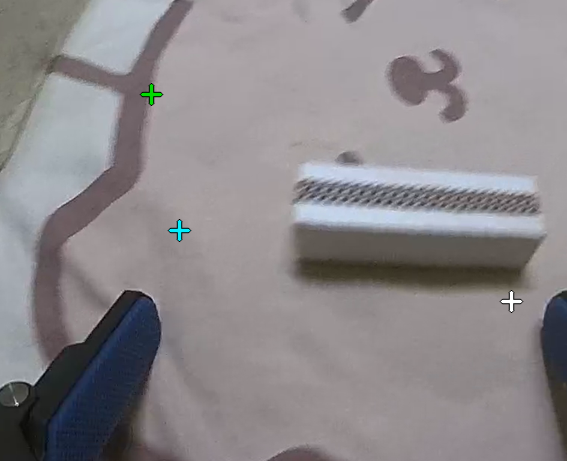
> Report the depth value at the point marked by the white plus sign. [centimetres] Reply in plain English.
It's 11.5 centimetres away.
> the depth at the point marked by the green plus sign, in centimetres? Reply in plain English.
It's 16.2 centimetres away.
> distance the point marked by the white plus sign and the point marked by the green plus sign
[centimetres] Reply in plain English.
Roughly 14.0 centimetres in a straight line.
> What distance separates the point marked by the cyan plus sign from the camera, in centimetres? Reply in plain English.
Depth: 13.3 centimetres.
